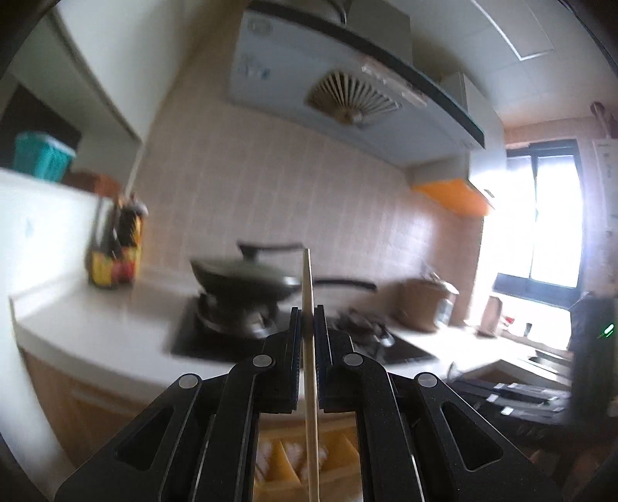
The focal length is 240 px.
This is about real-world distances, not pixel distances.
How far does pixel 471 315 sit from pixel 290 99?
4.943ft

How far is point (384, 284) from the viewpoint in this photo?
44.91 inches

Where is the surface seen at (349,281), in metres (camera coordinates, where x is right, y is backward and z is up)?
(0.108, -0.623, -0.068)

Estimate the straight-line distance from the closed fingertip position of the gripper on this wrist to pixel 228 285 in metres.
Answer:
0.409

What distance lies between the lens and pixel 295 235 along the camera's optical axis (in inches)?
37.44

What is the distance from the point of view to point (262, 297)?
53.5 cm

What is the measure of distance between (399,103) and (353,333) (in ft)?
2.649

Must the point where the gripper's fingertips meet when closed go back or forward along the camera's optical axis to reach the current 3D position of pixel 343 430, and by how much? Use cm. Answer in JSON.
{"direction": "forward", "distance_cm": 11.2}

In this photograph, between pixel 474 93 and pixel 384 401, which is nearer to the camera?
pixel 384 401

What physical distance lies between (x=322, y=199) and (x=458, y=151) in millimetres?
620

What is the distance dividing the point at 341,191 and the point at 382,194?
0.759 ft

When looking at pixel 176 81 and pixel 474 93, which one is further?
pixel 474 93

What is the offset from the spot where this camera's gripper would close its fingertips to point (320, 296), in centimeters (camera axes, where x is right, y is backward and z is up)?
(5.1, -88.7, -13.9)

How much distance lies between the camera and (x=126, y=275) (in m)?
0.594

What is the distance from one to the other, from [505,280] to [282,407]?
1.768m

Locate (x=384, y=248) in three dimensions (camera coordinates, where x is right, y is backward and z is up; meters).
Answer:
(0.365, -1.116, 0.037)

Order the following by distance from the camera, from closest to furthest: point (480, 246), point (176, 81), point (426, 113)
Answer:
point (426, 113) → point (176, 81) → point (480, 246)

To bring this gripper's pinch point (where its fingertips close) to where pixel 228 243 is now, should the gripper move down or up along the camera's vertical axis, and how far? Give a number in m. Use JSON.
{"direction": "up", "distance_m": 0.081}

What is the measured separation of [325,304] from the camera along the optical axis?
3.381 ft

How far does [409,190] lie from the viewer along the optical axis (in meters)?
1.148

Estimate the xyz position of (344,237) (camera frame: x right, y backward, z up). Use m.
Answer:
(0.155, -1.032, 0.083)

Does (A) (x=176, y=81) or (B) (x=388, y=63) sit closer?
(B) (x=388, y=63)

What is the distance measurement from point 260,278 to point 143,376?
0.311 meters

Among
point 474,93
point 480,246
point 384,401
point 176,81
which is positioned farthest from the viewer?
point 480,246

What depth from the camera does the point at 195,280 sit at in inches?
31.97

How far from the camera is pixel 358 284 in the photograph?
0.622m

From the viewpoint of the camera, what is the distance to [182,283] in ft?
2.561
